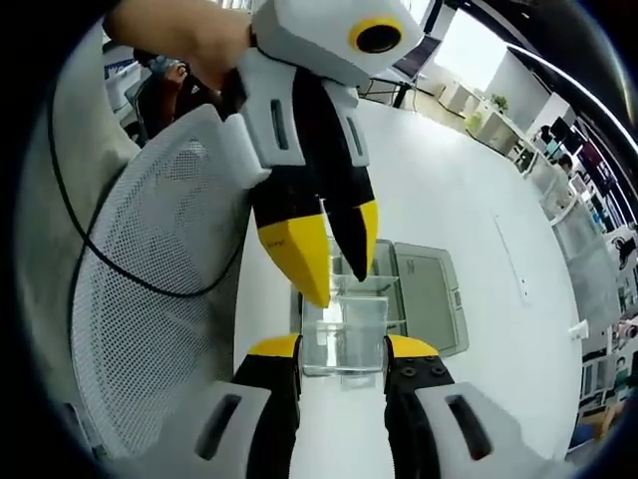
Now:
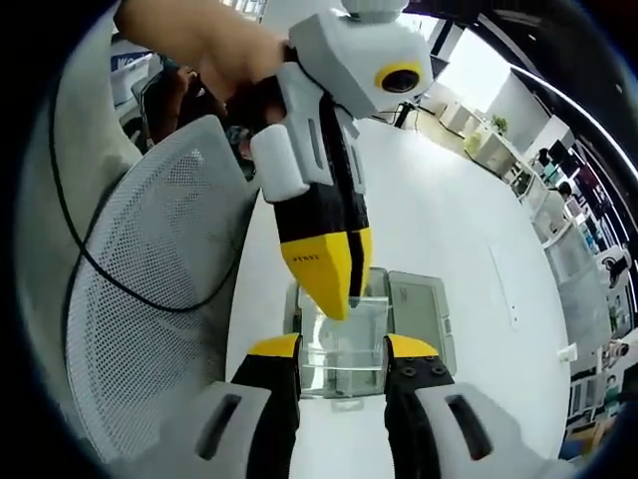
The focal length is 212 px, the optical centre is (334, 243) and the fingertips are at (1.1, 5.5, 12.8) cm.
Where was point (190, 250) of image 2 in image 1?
[193, 237]
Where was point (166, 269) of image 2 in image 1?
[170, 255]
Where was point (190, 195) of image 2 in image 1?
[192, 183]
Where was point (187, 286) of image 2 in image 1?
[191, 272]
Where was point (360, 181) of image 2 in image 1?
[361, 152]
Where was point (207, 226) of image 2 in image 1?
[208, 212]
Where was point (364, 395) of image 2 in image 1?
[375, 371]
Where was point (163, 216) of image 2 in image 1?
[165, 204]
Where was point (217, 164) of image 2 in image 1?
[216, 151]
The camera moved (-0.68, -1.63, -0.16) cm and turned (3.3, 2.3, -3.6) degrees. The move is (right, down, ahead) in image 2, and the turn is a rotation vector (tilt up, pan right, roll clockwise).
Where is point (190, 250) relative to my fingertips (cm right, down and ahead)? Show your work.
Match in image 1: (193, 237)
Lens distortion: too large to triangulate
Depth by eye ≈ 22.0 cm
Right of the camera ≈ -17.9 cm
Down from the camera ≈ 0.9 cm
From the fingertips = (right, down, depth) - fingertips = (-17.9, 0.9, 22.0) - (1.1, 5.5, 12.8) = (-19.0, -4.6, 9.2) cm
Between the fingers? no
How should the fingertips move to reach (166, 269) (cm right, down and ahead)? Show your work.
Match in image 1: (170, 255)
Lens distortion: too large to triangulate
Depth by eye ≈ 18.0 cm
Right of the camera ≈ -18.7 cm
Down from the camera ≈ 2.9 cm
From the fingertips = (right, down, depth) - fingertips = (-18.7, 2.9, 18.0) - (1.1, 5.5, 12.8) = (-19.8, -2.6, 5.2) cm
Between the fingers? no
